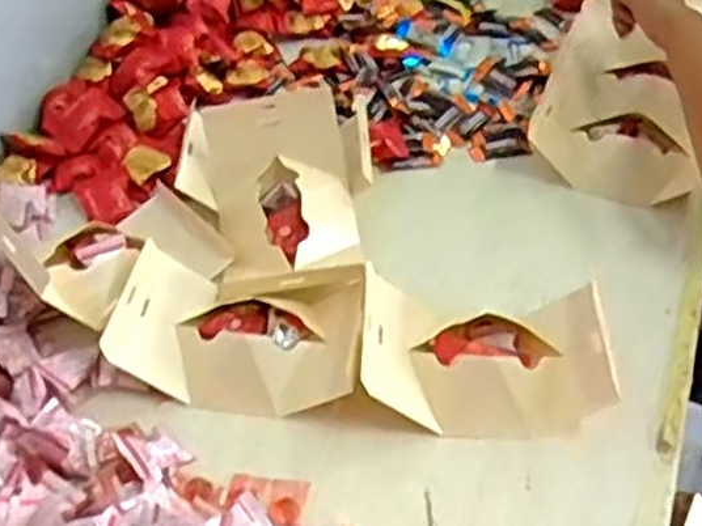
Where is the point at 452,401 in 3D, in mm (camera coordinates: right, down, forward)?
(79, 107, 702)

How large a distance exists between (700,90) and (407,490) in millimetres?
440

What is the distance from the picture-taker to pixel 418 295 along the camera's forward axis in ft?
2.63

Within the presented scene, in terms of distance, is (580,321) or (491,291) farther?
(491,291)

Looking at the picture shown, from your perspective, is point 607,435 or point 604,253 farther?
point 604,253

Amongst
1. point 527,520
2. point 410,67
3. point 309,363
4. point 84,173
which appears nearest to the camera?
point 527,520

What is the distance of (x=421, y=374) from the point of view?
2.348ft

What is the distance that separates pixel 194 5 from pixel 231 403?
54.4cm

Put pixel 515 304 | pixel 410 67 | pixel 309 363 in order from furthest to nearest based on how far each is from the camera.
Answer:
pixel 410 67 → pixel 515 304 → pixel 309 363

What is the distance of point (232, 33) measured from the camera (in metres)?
1.09

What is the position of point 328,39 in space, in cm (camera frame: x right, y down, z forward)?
(-2.7, -26.7, 108.0)

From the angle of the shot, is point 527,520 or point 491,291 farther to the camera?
point 491,291

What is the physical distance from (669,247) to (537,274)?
135mm

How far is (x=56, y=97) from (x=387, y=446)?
1.765ft

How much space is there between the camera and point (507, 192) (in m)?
0.91

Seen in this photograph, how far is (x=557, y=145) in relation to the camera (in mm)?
908

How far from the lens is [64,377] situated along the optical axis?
0.71 meters

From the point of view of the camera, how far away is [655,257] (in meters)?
0.85

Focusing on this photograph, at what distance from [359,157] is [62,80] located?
1.196 ft

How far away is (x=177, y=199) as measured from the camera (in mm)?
846

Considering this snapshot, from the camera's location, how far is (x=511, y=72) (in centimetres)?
103.3

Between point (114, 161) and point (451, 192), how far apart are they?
0.34 meters

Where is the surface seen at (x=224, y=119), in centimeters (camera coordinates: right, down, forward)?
(-12.0, -13.7, 85.9)
